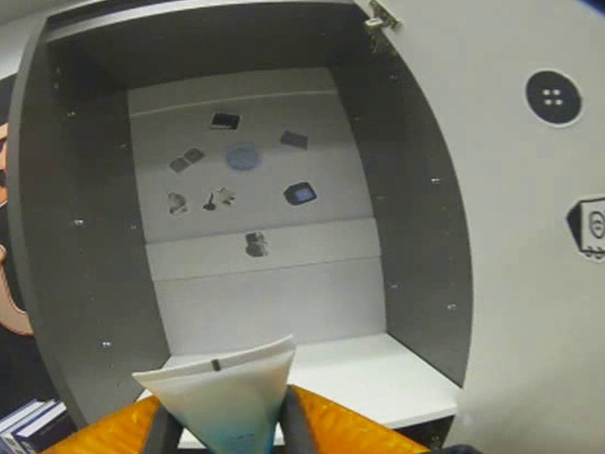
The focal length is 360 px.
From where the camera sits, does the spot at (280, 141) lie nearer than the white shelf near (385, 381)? no
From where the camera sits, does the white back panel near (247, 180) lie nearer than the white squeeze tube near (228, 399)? no
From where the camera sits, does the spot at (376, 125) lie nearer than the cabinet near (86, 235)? no
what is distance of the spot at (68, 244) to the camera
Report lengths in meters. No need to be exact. 0.30 m
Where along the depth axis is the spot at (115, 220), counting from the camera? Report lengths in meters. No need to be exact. 0.43 m
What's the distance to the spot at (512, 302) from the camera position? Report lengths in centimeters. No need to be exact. 24 cm
